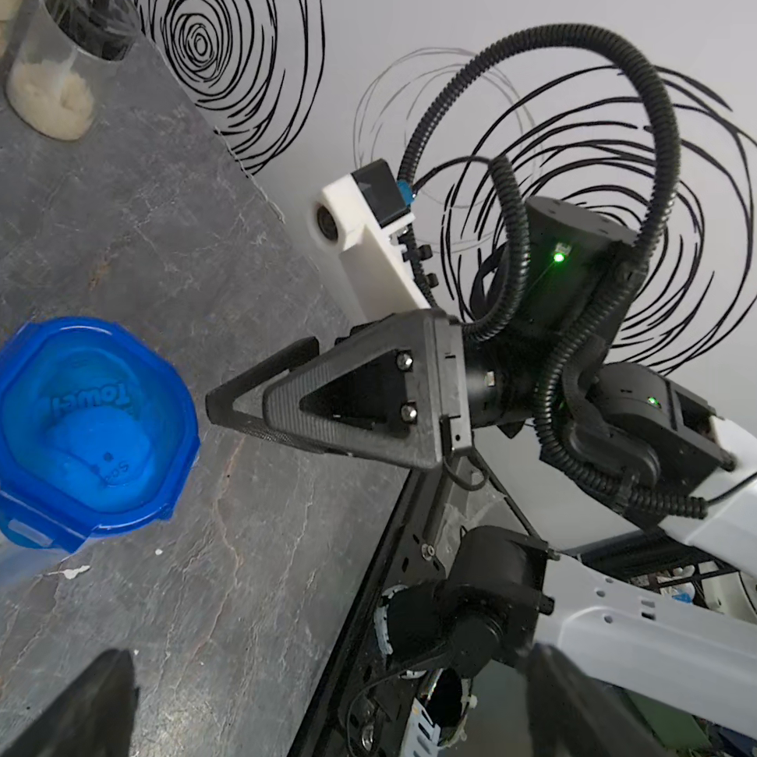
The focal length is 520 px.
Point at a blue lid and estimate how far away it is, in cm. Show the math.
Location: (84, 412)
Opposite edges: (60, 318), (109, 534)
Size in pixels = √((109 - 60)² + (534 - 318)²) = 221 px
True size ≈ 8.3 cm
Depth = focal length · true size / size in pixels = 520 · 8.3 / 221 = 19.5 cm
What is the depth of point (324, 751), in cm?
37.3
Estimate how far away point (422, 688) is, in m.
0.461
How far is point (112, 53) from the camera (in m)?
0.388
